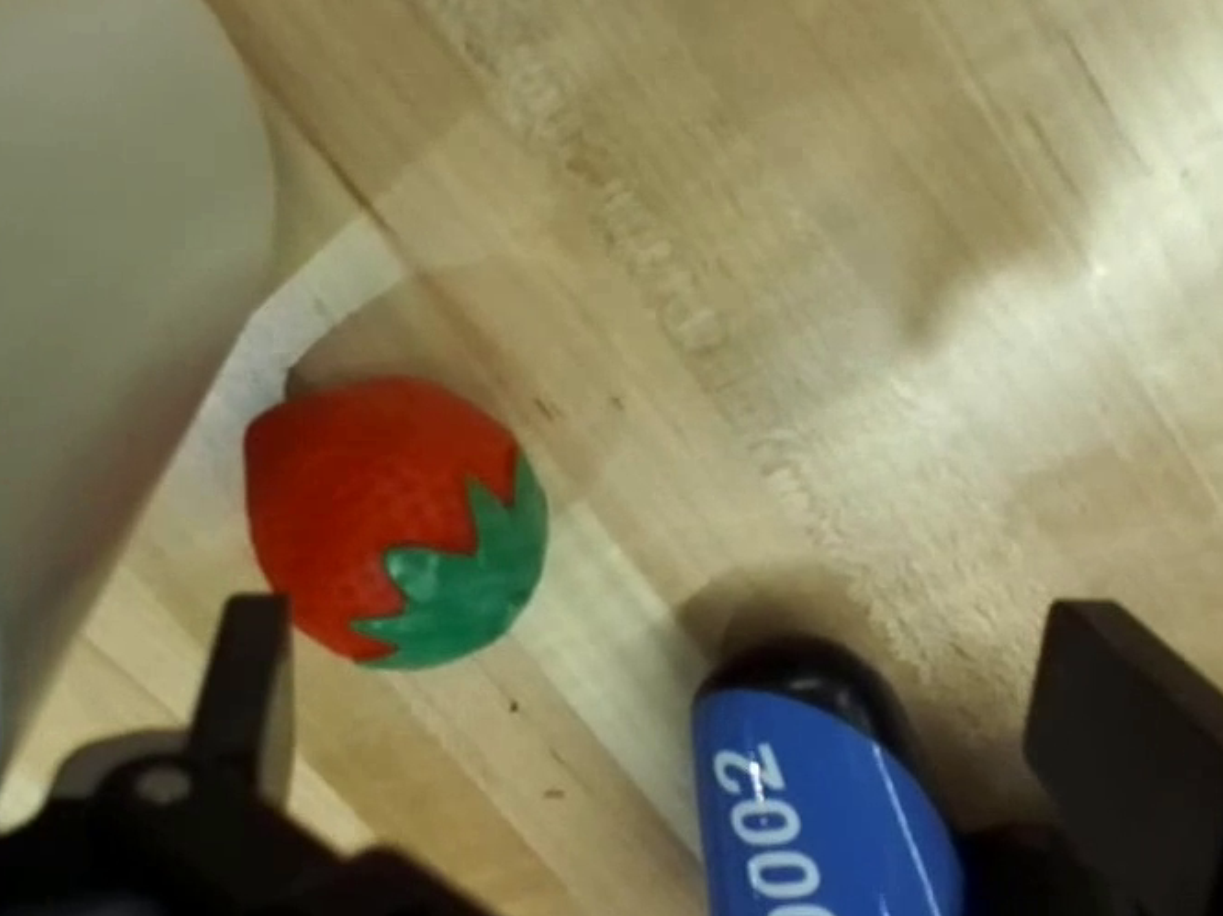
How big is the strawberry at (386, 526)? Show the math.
Actual span ≈ 4.3 cm
Edge pixels: (258, 556), (541, 490)
Apparent span = √((541 - 258)² + (556 - 490)²) = 291 px
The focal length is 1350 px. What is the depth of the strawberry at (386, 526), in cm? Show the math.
Distance = focal length × actual span / apparent span = 1350 × 4.3 / 291 = 19.9 cm
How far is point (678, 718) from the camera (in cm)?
24.1
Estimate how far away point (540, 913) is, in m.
0.27
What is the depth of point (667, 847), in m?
0.26
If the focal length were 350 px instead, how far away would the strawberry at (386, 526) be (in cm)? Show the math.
Distance = focal length × actual span / apparent span = 350 × 4.3 / 291 = 5.2 cm
